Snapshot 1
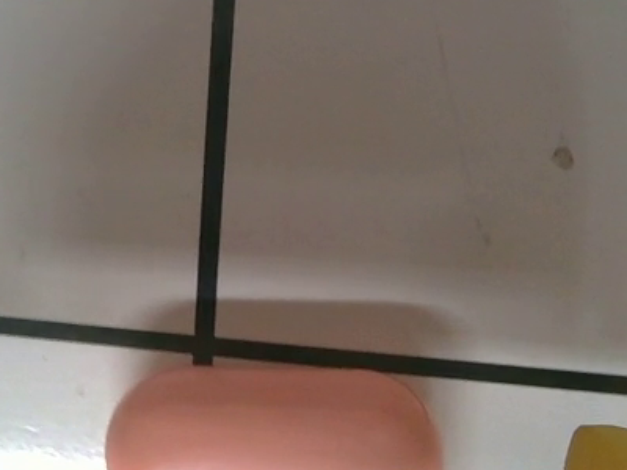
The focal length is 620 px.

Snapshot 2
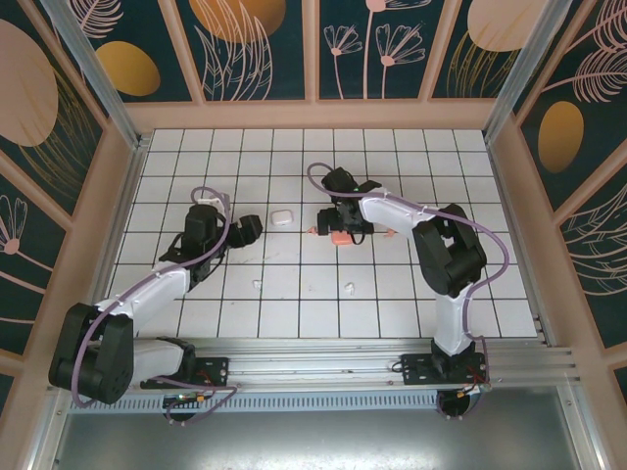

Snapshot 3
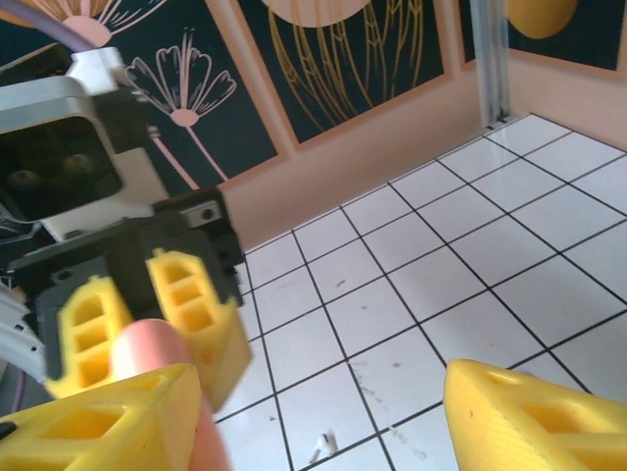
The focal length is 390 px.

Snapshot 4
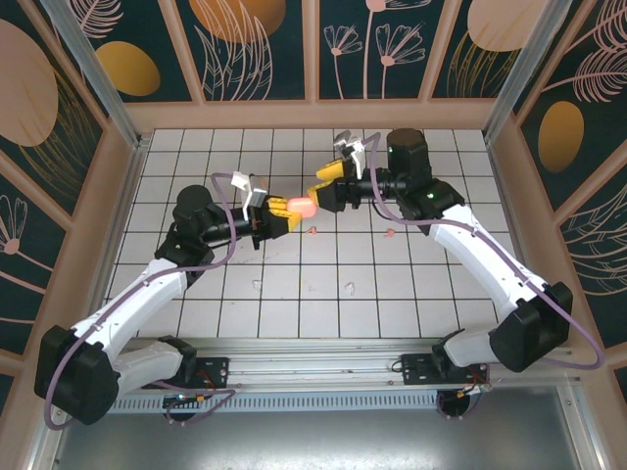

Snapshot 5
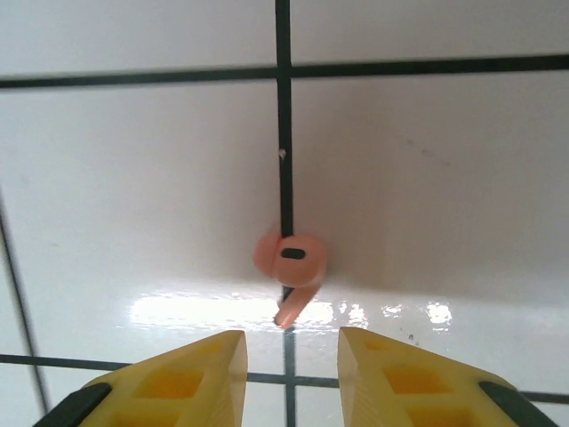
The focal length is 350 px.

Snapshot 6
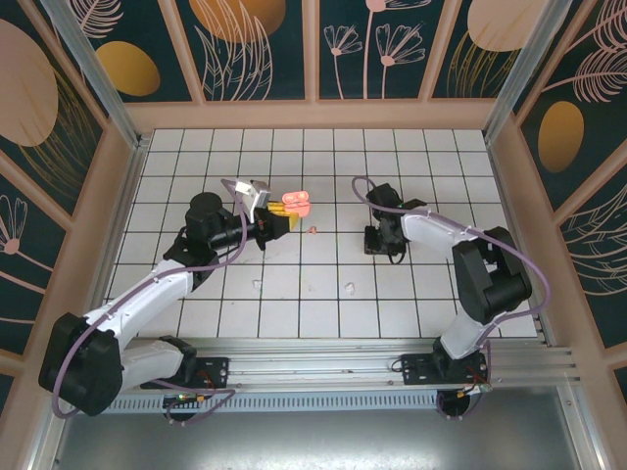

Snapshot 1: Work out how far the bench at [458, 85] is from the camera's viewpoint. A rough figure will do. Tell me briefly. That's 4 in.
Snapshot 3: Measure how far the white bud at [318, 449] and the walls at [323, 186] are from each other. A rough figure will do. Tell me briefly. approx 19 in
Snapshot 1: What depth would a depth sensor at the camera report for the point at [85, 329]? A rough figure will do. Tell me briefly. 5 in.
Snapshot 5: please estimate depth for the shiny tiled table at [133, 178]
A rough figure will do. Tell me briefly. Estimated at 4 in.
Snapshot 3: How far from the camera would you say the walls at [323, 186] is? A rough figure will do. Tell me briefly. It's 31 in away.
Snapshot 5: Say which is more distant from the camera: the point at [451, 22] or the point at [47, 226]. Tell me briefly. The more distant is the point at [47, 226].
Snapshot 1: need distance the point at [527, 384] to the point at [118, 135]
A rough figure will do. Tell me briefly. It comes to 4 in.
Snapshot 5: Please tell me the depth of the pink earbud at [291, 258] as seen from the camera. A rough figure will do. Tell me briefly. Roughly 4 in from the viewpoint.
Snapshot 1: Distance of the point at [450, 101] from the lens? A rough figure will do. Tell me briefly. Its depth is about 4 in.
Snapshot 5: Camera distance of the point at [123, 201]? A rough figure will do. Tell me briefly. It's roughly 4 in from the lens.
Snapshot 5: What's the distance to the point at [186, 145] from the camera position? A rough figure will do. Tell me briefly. Somewhere near 4 in.
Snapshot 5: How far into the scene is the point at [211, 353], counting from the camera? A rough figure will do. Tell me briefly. Maybe 3 in.
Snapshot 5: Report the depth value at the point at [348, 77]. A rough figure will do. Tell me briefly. Somewhere near 4 in.
